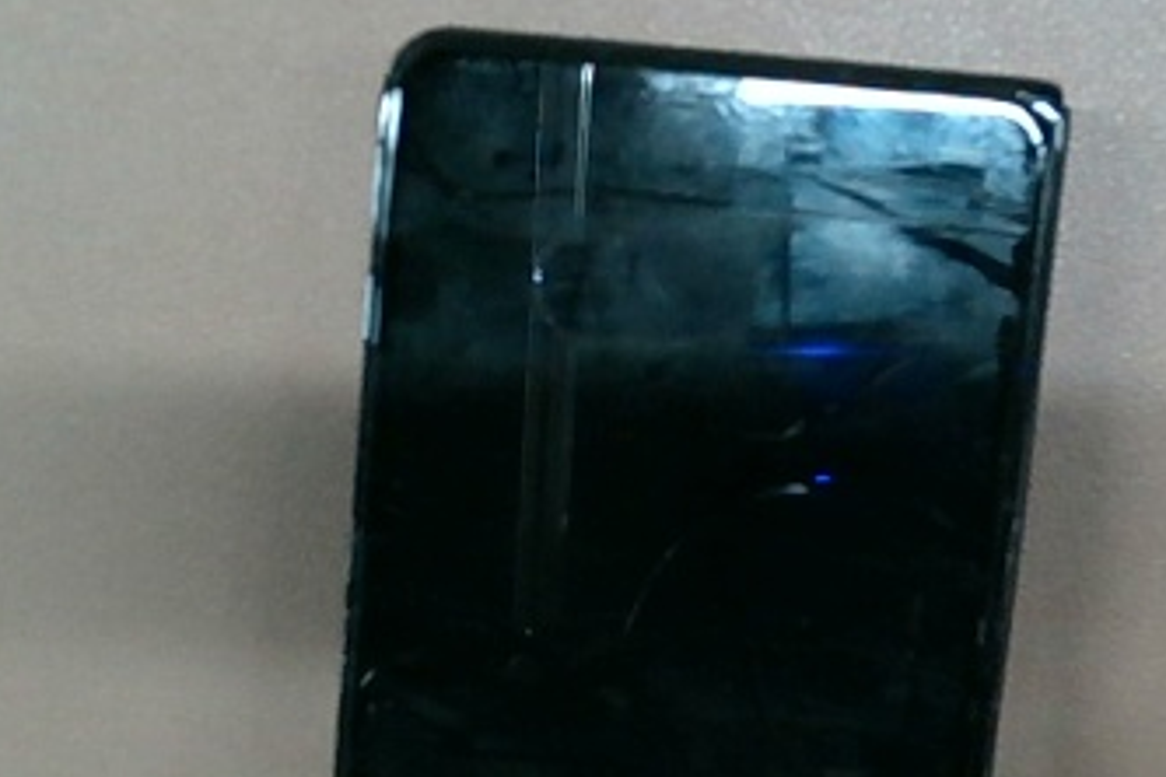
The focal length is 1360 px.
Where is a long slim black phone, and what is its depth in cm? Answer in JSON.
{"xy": [674, 593], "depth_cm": 14.1}
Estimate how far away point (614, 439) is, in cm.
13.9
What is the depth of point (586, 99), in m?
0.135
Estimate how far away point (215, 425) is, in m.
0.156
